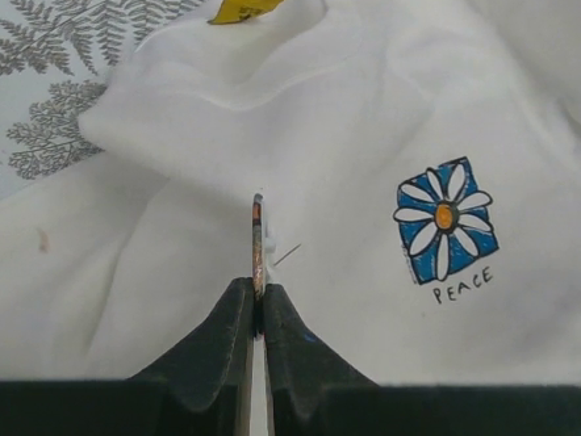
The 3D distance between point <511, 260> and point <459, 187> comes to 6 cm.
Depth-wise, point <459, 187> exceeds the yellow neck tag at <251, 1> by 6 cm.
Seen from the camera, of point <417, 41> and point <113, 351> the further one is point <417, 41>.
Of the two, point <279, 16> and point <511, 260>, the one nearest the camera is point <279, 16>.
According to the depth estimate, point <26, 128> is 27 cm from the camera.
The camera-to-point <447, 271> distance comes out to 34 cm.
